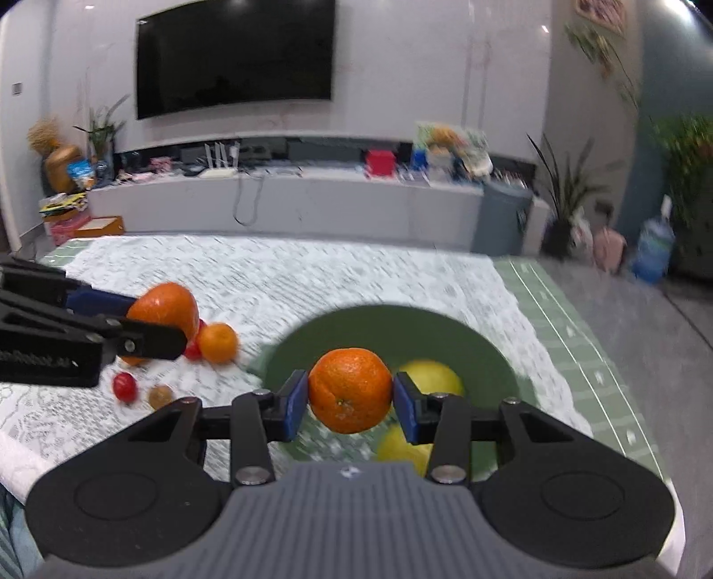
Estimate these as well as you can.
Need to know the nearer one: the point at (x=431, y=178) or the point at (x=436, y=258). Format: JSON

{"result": "point at (x=436, y=258)"}

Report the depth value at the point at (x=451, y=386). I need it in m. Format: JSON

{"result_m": 0.27}

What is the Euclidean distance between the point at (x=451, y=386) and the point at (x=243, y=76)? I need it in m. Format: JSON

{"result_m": 1.78}

